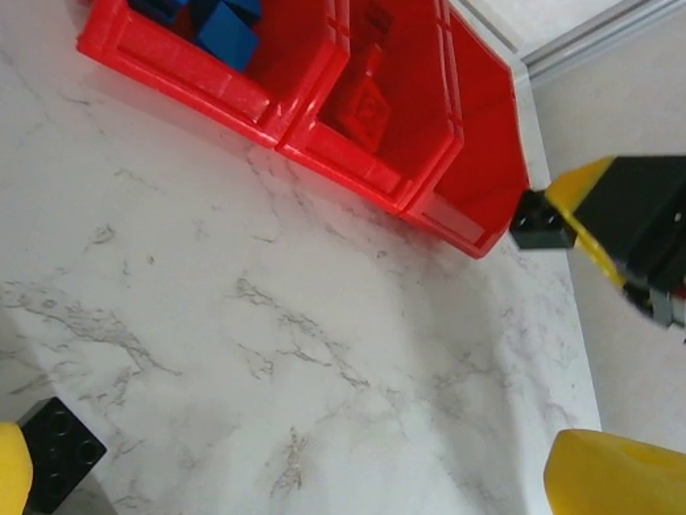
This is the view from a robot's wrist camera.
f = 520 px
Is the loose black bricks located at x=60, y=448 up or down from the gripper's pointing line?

down

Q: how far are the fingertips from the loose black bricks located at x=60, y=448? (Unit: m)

0.137 m

